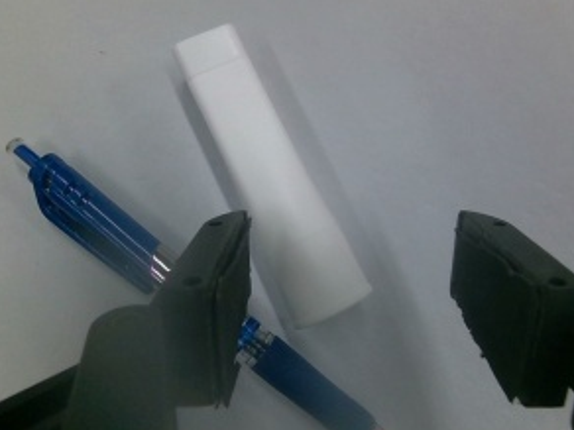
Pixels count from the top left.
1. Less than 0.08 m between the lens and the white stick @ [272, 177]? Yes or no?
No.
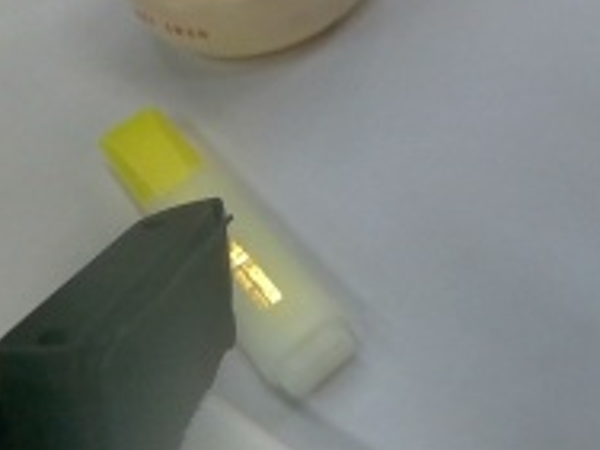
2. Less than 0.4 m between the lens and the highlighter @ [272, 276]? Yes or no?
Yes.
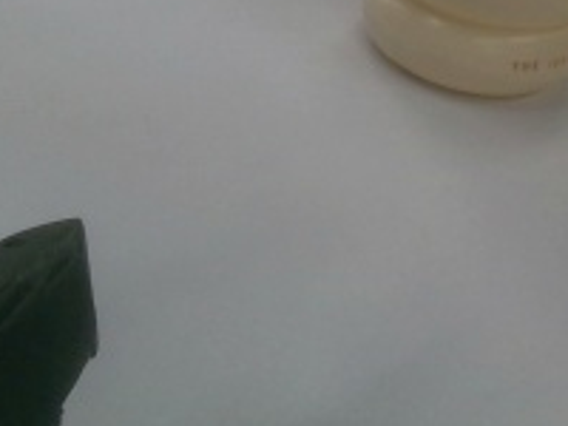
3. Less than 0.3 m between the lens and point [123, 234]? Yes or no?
Yes.
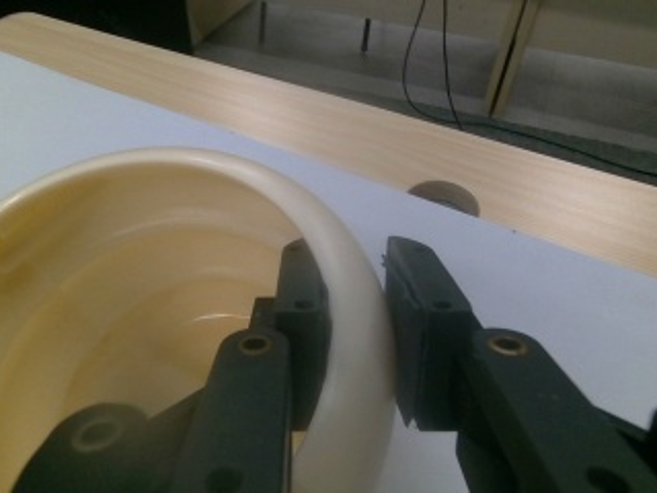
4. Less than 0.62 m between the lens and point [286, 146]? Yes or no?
Yes.
